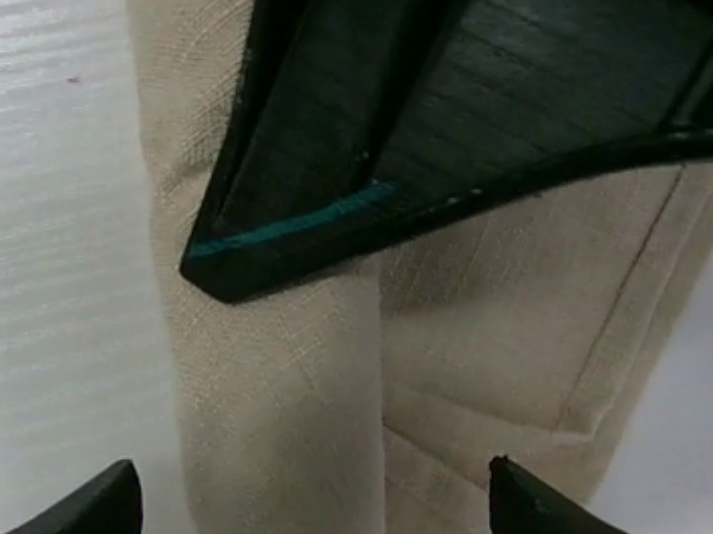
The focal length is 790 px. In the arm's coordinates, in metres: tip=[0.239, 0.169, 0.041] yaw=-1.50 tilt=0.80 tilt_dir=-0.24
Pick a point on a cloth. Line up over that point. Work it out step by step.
Cloth: pixel (349, 402)
Where the gripper would land: (310, 478)
Offset right in the image ≈ 0.006 m
Offset up in the image ≈ 0.015 m
Image right, in the arm's axes = (cos(yaw), sin(yaw)) = (cos(-1.50), sin(-1.50)) = (0.071, -0.997)
Image up, in the arm's axes = (-sin(yaw), cos(yaw)) = (0.997, 0.071)
Move = offset right × image right + offset up × image up = 0.006 × (0.071, -0.997) + 0.015 × (0.997, 0.071) = (0.015, -0.005) m
New position = tip + move = (0.239, 0.169) + (0.015, -0.005) = (0.254, 0.164) m
Distance to move = √(0.015² + (-0.005)²) = 0.016 m
Lined up to begin with (within 0.02 m)? 0.016 < 0.02, so yes
